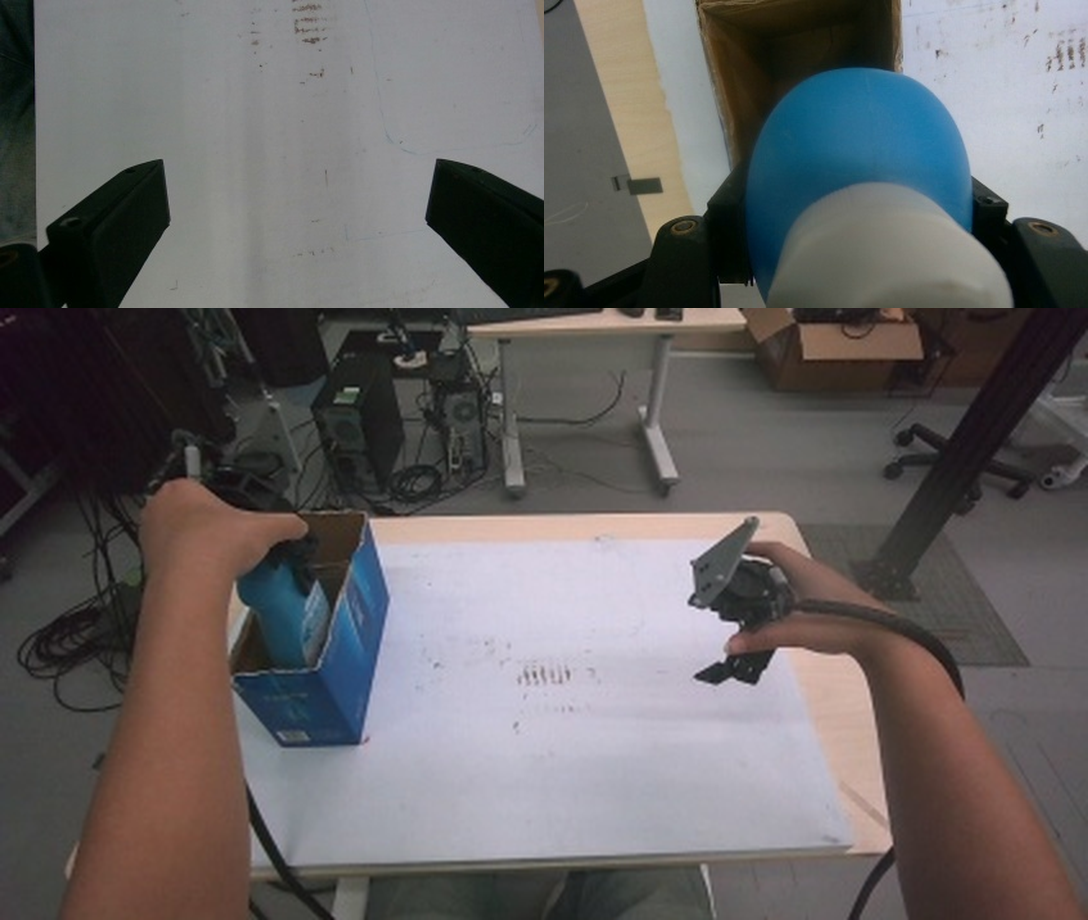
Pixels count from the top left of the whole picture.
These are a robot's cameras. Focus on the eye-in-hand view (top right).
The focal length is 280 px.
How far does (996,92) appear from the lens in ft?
0.982

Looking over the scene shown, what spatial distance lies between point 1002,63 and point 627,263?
1.448m

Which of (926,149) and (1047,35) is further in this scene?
(1047,35)

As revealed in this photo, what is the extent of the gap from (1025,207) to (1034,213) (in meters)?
0.015

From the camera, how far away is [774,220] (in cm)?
8.3

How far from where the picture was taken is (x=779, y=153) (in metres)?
0.085

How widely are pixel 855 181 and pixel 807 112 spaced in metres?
0.026

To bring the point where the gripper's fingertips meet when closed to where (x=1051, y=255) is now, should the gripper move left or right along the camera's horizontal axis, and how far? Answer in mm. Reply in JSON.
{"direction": "right", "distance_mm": 48}

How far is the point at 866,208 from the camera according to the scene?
6.5cm

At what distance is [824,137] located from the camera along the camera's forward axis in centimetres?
8.2

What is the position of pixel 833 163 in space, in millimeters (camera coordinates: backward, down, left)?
(-79, 3, -5)

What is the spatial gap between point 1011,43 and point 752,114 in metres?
0.277

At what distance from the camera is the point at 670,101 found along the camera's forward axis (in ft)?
1.066

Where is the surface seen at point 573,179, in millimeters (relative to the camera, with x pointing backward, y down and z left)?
(-1085, 97, 956)

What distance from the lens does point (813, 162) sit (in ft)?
0.263

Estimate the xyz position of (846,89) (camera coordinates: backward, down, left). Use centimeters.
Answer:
(-8.9, -2.1, -0.9)

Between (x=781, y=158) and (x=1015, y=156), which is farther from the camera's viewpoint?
(x=1015, y=156)

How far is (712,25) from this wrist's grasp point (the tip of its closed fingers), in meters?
0.103

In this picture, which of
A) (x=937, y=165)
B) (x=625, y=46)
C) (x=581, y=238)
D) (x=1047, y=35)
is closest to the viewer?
(x=937, y=165)

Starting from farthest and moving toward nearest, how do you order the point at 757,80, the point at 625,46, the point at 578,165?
the point at 578,165
the point at 625,46
the point at 757,80

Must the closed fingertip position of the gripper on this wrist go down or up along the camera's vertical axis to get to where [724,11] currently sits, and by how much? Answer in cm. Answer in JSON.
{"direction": "up", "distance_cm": 8.1}

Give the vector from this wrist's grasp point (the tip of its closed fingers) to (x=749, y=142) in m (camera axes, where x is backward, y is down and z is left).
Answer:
(-0.067, -0.015, 0.053)

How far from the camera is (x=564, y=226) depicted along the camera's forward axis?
3.739 ft

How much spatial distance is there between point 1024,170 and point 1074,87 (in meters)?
0.099

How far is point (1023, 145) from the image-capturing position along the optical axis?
12.31 inches

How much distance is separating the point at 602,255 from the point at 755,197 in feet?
4.799

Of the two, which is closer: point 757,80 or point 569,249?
point 757,80
